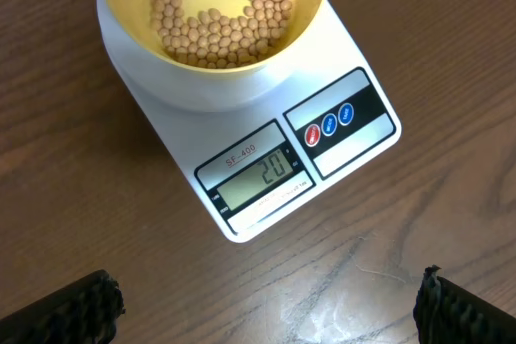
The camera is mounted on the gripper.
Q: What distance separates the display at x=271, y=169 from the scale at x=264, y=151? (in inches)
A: 0.5 in
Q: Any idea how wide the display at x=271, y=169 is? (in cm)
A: 1.8 cm
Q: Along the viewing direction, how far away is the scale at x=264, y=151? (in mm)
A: 225 mm
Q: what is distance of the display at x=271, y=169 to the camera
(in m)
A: 0.227 m
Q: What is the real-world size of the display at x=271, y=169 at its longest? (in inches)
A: 2.0 in
